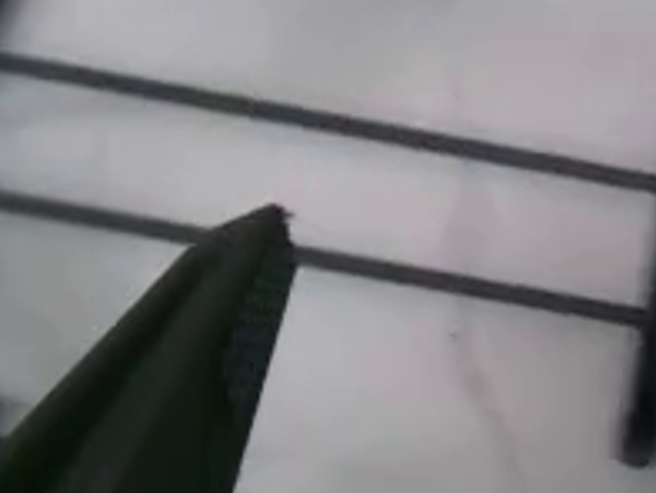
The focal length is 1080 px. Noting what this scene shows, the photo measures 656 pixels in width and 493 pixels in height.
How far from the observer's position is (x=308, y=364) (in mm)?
1049

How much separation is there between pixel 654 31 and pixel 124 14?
1.830 ft

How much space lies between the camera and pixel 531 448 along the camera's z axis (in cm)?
98.9

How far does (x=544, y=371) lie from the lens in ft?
3.33

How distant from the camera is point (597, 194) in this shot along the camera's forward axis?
1080 mm

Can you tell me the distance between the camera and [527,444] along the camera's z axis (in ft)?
3.25

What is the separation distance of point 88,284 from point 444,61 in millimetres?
414

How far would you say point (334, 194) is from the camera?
3.657 ft

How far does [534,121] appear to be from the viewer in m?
1.12

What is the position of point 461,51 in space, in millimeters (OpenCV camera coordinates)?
(143, -208, 1164)

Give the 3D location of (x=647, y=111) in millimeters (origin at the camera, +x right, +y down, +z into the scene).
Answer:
(335, -144, 1110)

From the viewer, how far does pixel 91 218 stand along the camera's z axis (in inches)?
44.58

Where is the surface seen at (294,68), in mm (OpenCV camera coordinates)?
(-28, -185, 1177)

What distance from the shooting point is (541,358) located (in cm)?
102.1
